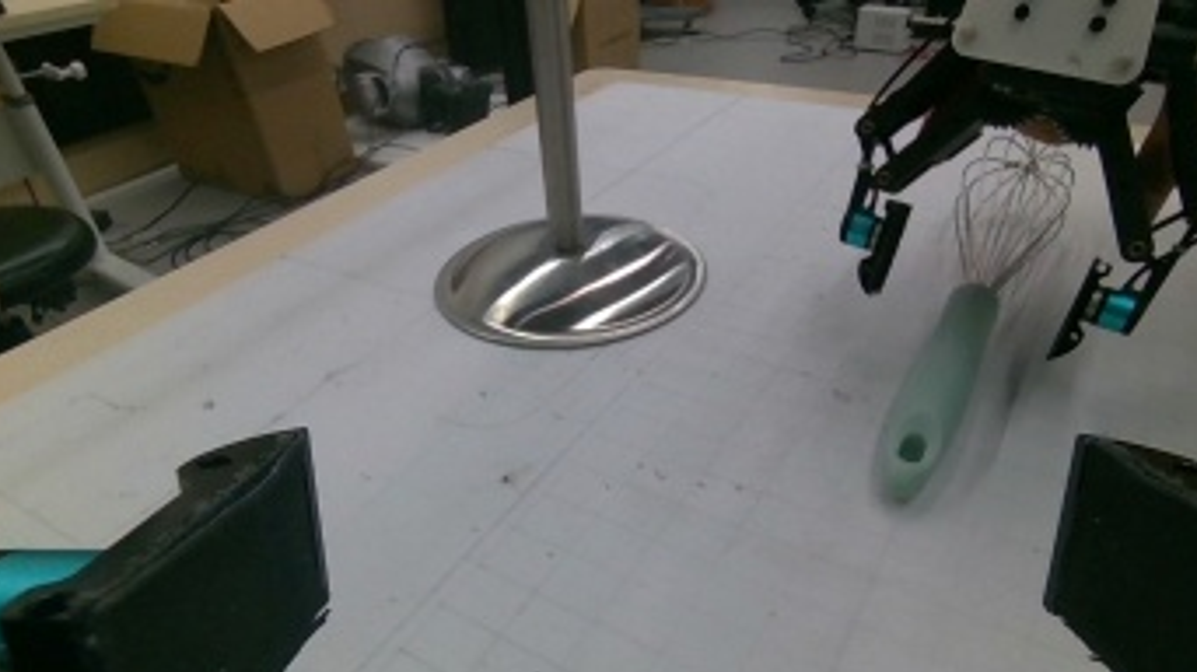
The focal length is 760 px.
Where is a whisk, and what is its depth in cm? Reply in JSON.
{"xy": [1013, 197], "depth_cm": 47.9}
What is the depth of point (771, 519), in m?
0.273
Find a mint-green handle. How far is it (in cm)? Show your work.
Location: (932, 400)
Endpoints: (906, 376), (965, 405)
Apparent size = √((965 - 906)² + (405 - 376)²) = 66 px
True size ≈ 2.5 cm
Distance from the camera = focal length · true size / apparent size = 760 · 2.5 / 66 = 28.8 cm
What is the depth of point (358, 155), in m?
2.334
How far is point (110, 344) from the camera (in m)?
0.392
